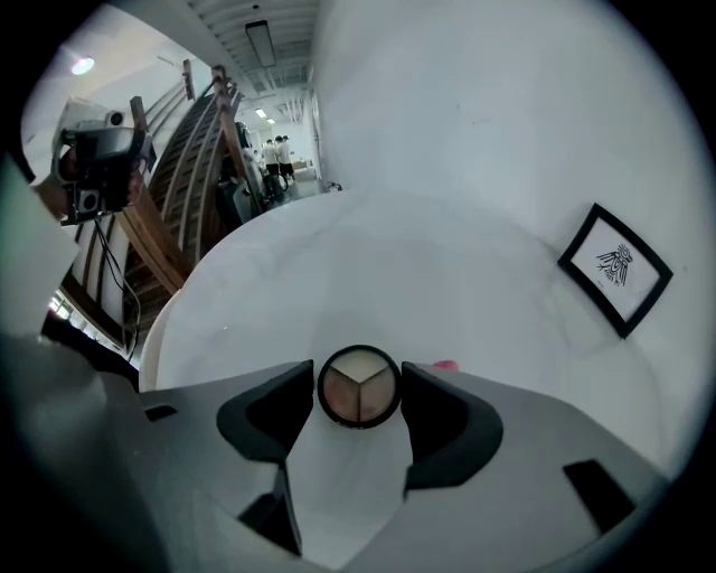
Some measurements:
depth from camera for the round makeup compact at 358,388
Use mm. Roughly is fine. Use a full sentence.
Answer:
Along the camera's viewing axis, the round makeup compact at 358,388 is 82 mm out.
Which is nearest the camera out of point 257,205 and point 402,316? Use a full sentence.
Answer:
Of point 257,205 and point 402,316, the shallower in depth is point 402,316.
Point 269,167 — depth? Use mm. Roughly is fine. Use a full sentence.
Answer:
The depth at point 269,167 is 3725 mm.
